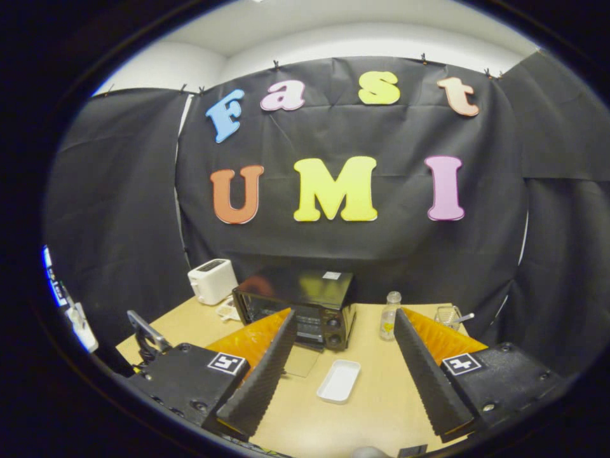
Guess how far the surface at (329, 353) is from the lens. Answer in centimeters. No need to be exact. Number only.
49
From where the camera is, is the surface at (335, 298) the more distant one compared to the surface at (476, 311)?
no
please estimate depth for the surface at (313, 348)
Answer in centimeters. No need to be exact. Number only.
51
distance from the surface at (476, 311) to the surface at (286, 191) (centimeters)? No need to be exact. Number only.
115
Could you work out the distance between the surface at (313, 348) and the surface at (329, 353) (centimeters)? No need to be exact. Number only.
5
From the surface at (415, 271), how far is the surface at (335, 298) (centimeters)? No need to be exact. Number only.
45
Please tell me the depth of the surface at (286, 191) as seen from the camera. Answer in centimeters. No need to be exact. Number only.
87
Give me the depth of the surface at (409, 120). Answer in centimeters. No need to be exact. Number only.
66
